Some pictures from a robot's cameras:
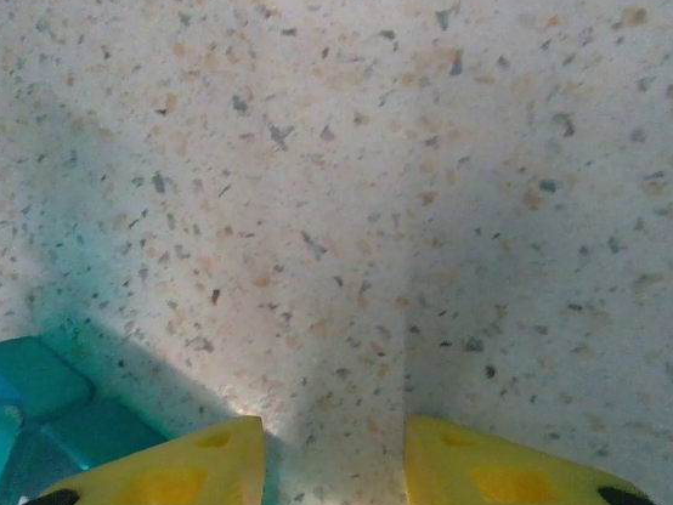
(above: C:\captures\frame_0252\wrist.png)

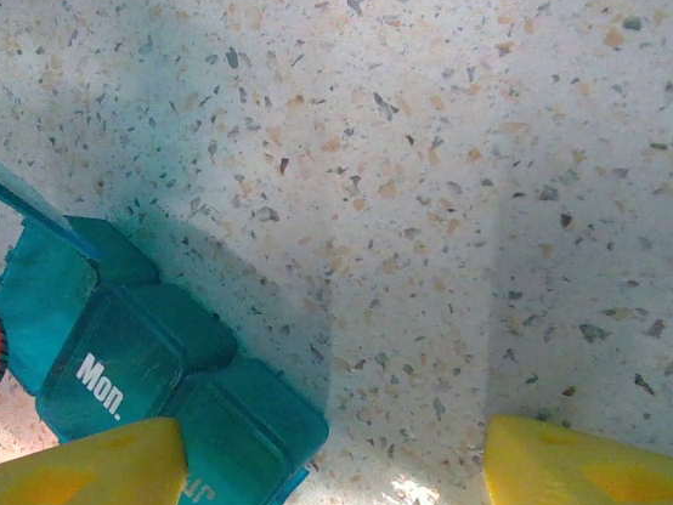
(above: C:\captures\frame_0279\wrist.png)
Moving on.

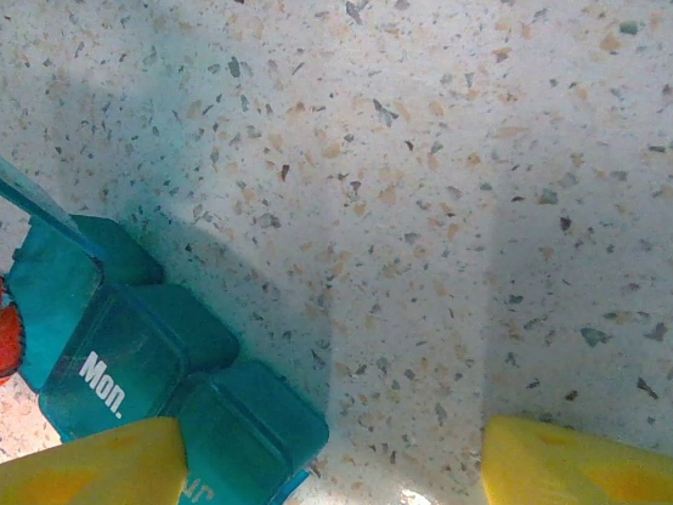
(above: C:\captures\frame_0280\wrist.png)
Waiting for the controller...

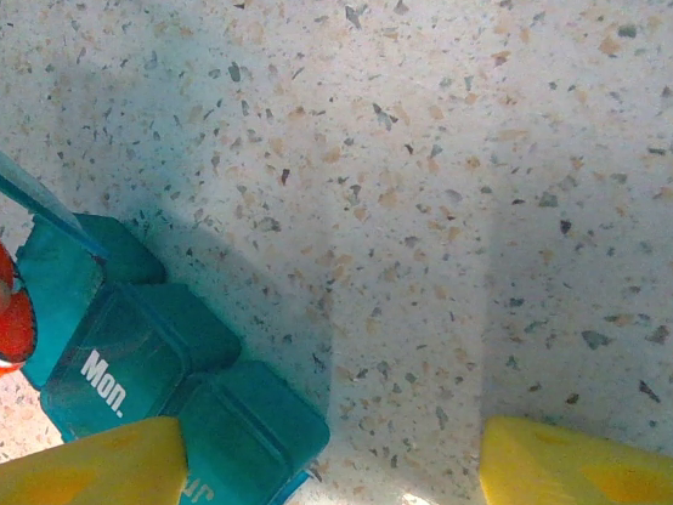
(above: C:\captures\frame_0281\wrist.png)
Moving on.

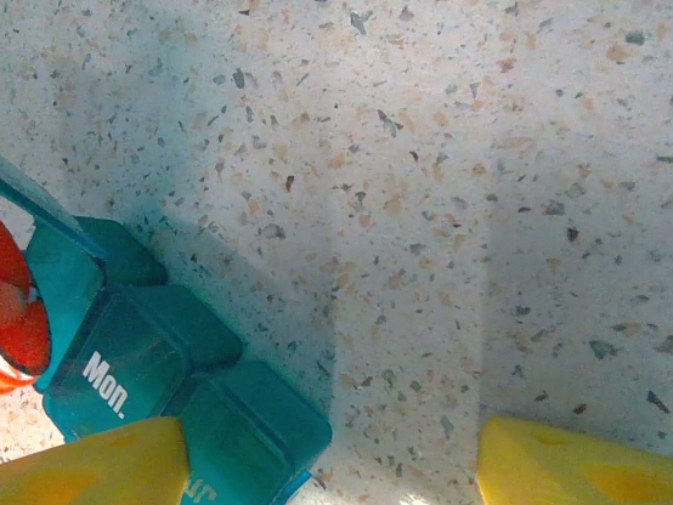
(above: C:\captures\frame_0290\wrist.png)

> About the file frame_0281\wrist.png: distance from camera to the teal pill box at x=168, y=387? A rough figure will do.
Somewhere near 10 cm.
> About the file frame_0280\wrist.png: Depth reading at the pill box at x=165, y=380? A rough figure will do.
Depth: 10 cm.
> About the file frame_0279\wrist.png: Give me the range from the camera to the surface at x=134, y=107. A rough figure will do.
Close to 12 cm.
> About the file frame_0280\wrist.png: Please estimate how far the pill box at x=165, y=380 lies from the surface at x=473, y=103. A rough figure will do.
My estimate is 8 cm.
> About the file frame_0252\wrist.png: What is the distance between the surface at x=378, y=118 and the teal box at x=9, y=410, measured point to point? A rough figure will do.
Approximately 10 cm.
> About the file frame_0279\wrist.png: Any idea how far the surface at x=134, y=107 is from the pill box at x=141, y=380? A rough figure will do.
Estimated: 7 cm.
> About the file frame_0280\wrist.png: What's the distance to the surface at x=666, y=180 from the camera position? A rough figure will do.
It's about 8 cm away.
